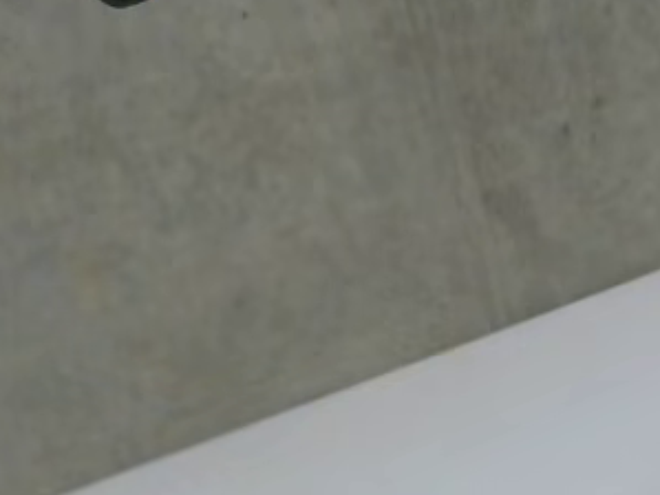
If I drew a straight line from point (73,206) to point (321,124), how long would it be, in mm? Looks like 198 mm.
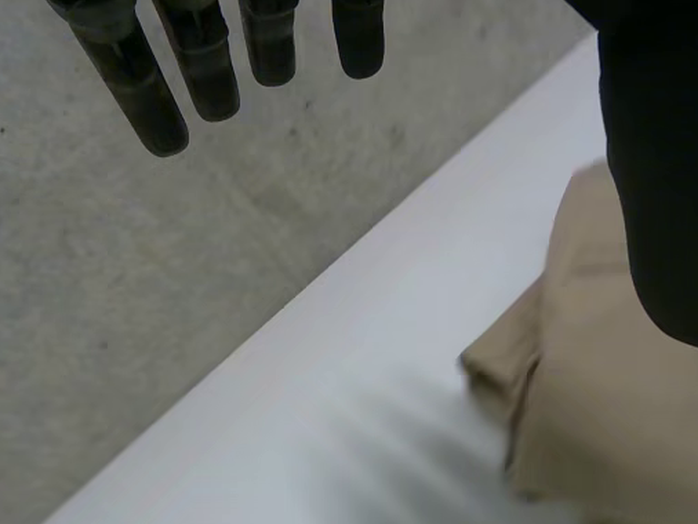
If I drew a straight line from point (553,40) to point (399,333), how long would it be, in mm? Looks like 593 mm.
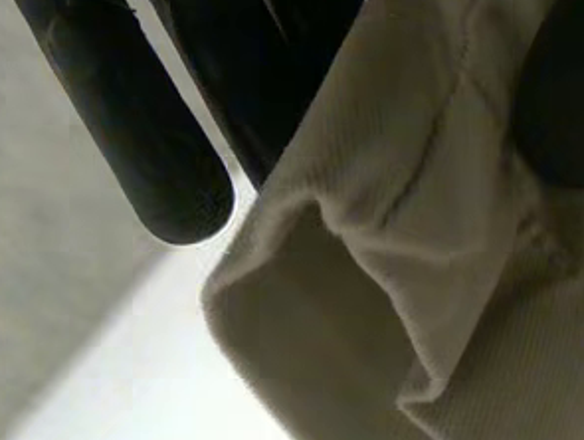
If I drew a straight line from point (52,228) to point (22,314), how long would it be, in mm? Looks like 74 mm.
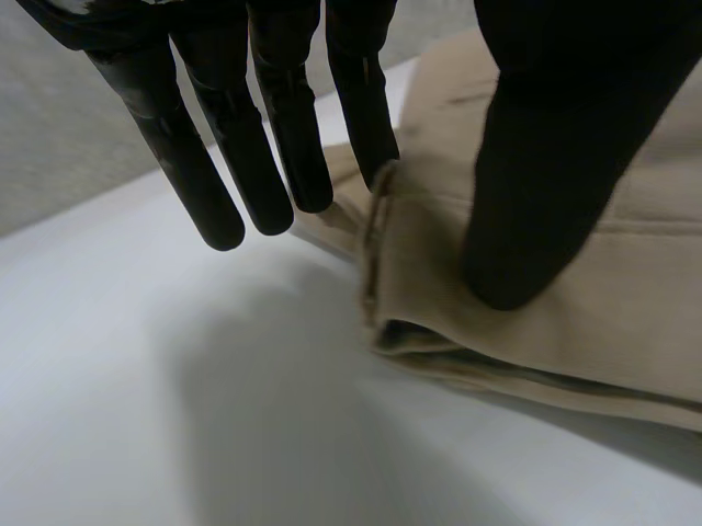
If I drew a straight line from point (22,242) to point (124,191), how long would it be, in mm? Looks like 115 mm.
